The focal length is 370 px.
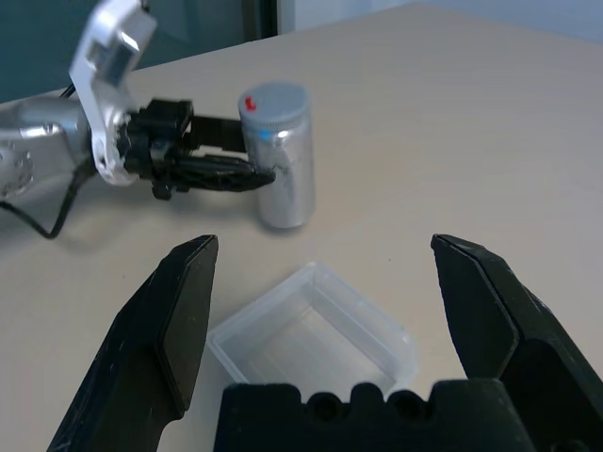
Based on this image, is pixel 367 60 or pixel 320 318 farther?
pixel 367 60

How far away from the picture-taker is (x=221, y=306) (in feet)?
1.046

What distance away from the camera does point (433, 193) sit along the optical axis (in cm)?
43.0

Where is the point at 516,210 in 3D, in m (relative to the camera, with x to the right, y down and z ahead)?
(0.243, -0.017, 0.405)

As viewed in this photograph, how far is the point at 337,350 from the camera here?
0.288 m

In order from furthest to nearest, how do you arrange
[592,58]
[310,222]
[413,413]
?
[592,58] > [310,222] > [413,413]

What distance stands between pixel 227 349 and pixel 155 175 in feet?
0.509

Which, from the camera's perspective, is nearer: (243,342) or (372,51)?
(243,342)

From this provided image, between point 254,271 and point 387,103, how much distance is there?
40.7cm

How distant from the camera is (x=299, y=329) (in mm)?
303

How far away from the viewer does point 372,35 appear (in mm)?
900

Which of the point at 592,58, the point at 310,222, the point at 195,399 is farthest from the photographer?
the point at 592,58

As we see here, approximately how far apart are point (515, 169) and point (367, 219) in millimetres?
221

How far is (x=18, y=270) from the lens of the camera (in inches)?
13.85

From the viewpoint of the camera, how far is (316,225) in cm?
39.4

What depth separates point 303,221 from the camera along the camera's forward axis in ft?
1.225

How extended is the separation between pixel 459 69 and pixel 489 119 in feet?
0.711

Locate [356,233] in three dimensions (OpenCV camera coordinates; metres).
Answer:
(0.063, 0.007, 0.384)

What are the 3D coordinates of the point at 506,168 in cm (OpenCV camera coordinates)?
(26.7, -7.4, 46.6)

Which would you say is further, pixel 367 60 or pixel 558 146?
pixel 367 60

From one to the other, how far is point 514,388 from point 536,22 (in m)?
1.097

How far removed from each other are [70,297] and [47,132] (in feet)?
0.467

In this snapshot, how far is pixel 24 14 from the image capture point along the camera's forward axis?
893mm
